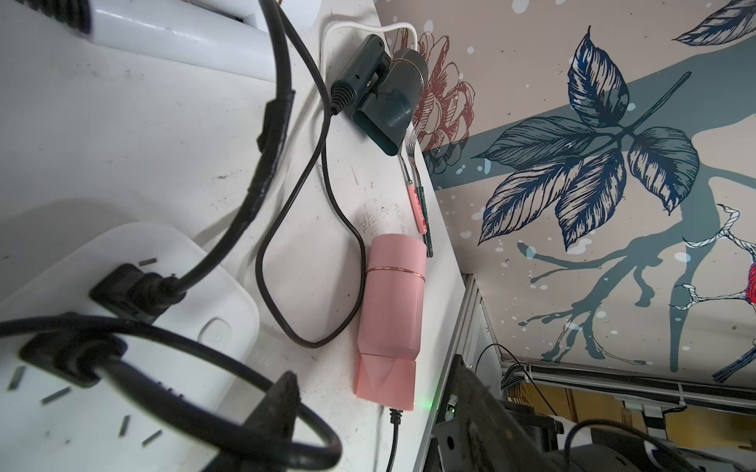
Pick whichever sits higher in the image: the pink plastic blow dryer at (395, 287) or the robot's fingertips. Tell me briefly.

The pink plastic blow dryer at (395, 287) is higher in the image.

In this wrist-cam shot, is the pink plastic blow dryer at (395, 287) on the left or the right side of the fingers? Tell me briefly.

The answer is right.

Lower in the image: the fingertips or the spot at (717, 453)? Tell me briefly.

In the image, the spot at (717, 453) appears lower than the fingertips.

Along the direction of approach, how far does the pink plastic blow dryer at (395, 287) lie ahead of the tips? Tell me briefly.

The pink plastic blow dryer at (395, 287) is 6.1 in ahead.

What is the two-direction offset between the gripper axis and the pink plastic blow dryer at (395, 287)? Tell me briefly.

The gripper should go 0.8 in right and 3.2 in down.

